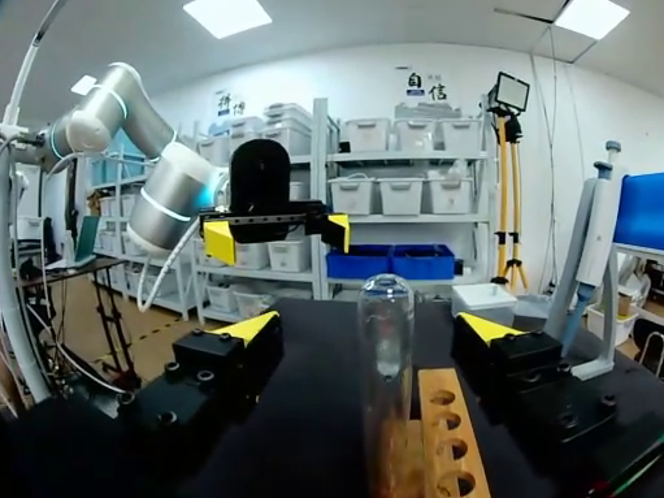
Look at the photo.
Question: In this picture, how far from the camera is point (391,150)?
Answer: 69.0 inches

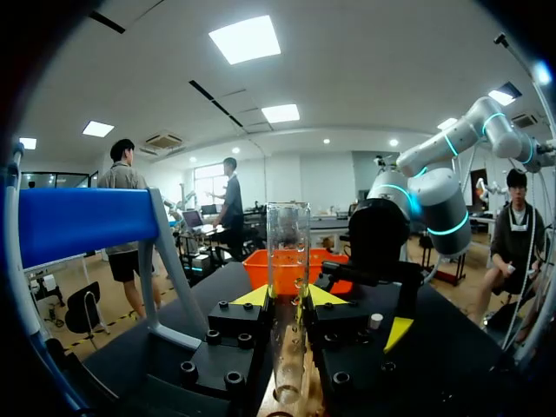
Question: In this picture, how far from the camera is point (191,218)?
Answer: 80.5 inches

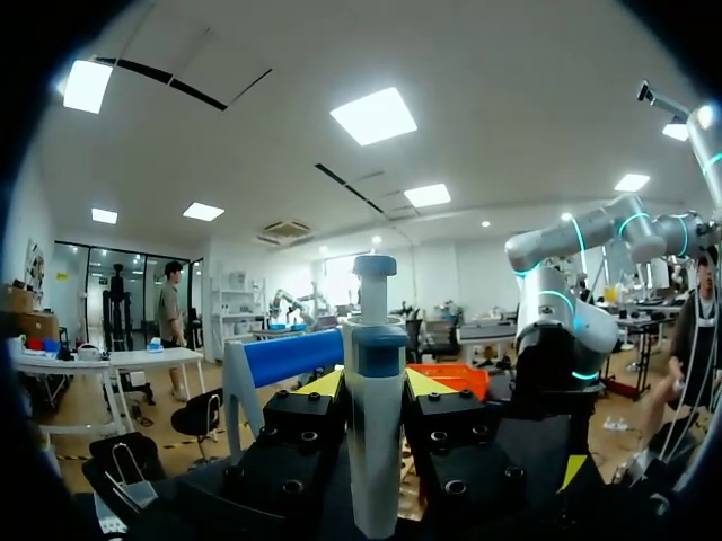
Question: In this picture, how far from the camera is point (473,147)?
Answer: 84.6 inches

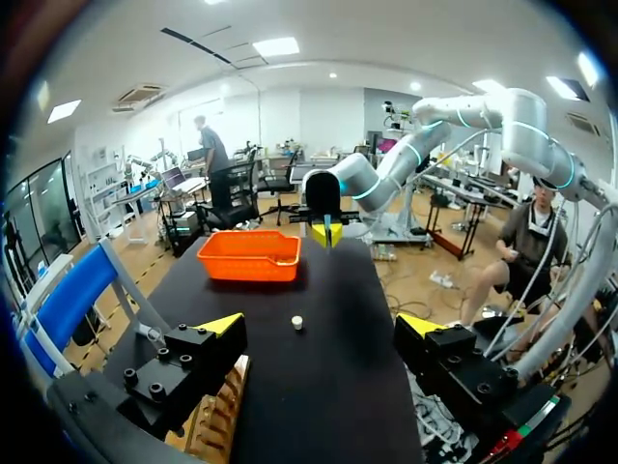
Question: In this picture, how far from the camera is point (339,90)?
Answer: 158.6 inches

